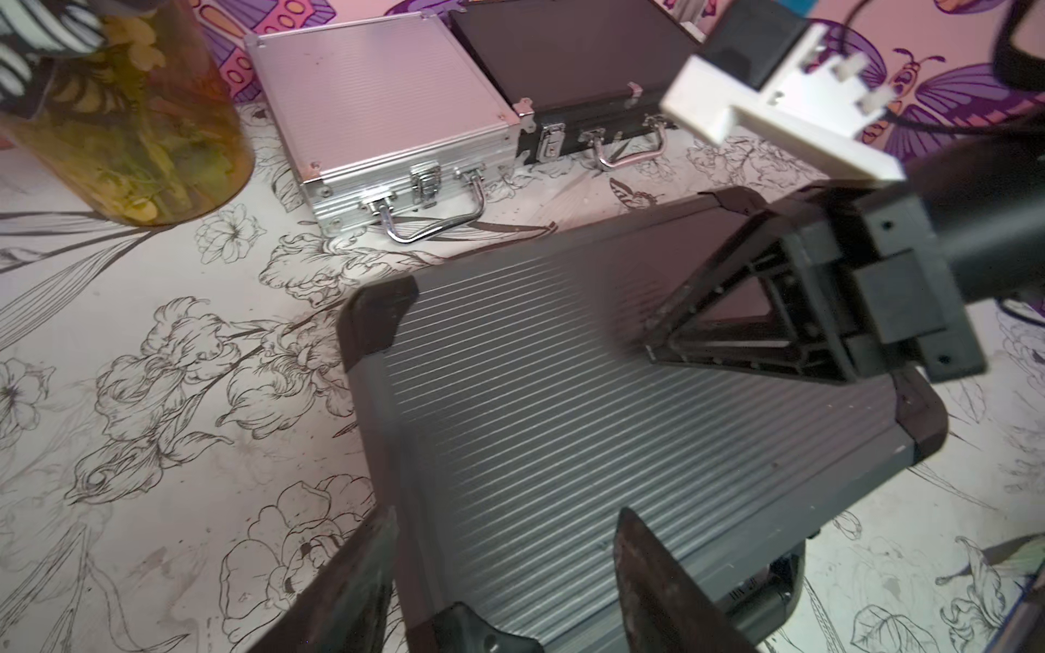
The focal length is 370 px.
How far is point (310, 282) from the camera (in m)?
0.32
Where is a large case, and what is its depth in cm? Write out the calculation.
Location: (397, 125)
Opposite edges: (288, 155), (488, 81)
Apparent size = √((488 - 288)² + (155 - 81)²) = 213 px
Physical size ≈ 20.6 cm
Depth = focal length · physical size / apparent size = 370 · 20.6 / 213 = 35.8 cm
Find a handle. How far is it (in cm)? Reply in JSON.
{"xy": [589, 137], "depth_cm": 41.8}
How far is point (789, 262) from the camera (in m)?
0.14
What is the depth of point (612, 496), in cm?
17.9
